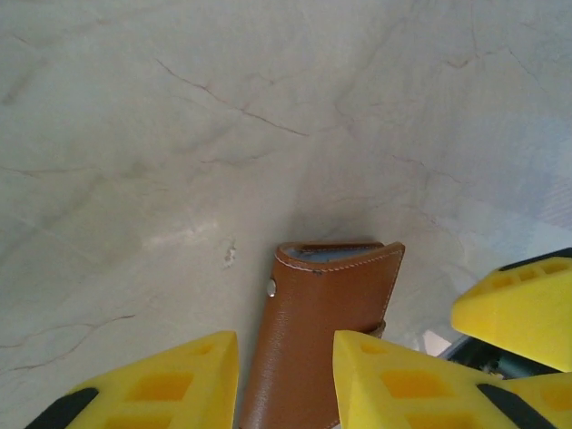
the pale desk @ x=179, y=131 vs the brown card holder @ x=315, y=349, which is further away The brown card holder sits farther back.
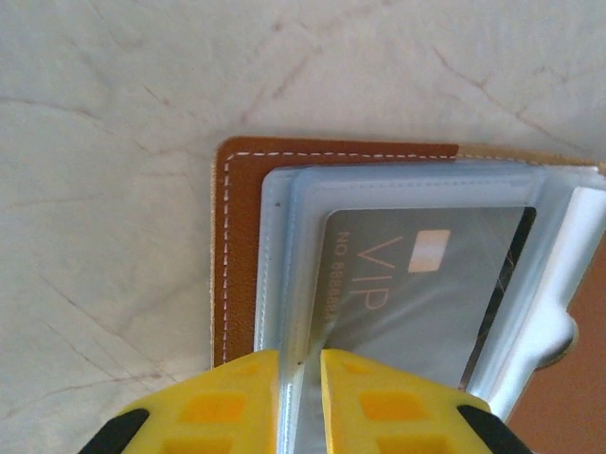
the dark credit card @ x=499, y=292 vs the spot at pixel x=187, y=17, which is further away The dark credit card @ x=499, y=292 sits farther back.
